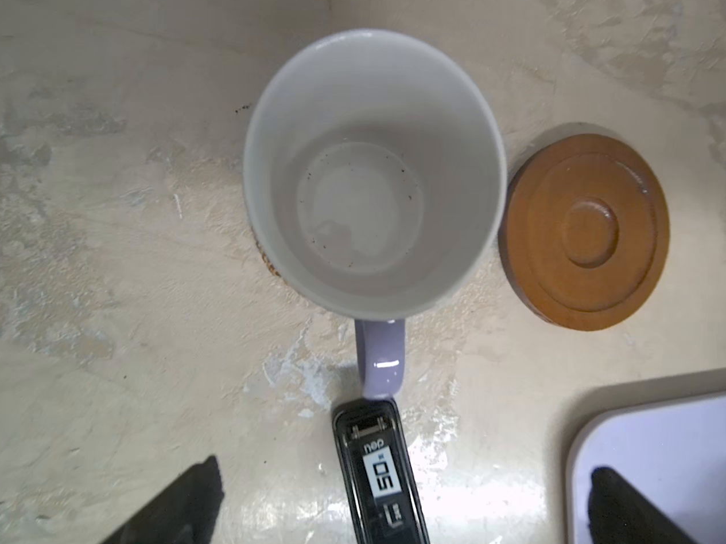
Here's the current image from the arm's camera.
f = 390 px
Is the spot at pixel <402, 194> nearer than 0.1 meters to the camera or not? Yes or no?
no
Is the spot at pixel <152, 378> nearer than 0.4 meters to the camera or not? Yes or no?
yes
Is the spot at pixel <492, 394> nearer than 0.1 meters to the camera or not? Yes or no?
no
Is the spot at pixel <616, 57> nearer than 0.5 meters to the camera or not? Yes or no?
yes
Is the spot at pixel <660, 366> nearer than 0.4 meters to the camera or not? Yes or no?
yes
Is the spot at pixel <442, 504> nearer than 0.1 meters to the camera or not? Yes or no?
no
